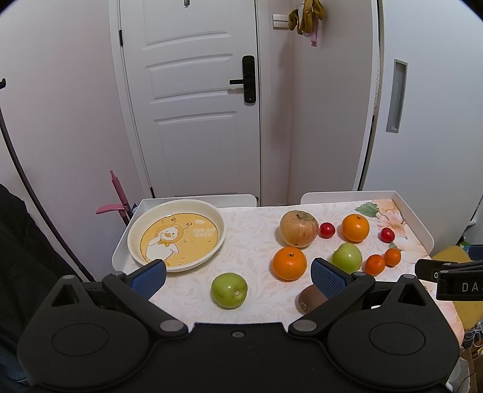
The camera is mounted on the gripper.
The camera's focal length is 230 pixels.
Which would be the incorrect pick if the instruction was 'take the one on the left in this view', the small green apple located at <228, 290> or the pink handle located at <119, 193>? the small green apple
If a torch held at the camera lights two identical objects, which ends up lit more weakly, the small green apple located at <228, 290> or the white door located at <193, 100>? the white door
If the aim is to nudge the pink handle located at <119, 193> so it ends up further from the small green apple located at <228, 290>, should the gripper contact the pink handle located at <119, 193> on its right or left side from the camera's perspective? right
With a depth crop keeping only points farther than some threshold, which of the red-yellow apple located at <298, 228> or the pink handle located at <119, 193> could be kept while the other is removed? the pink handle
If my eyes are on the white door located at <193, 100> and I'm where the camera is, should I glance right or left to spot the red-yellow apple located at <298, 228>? right
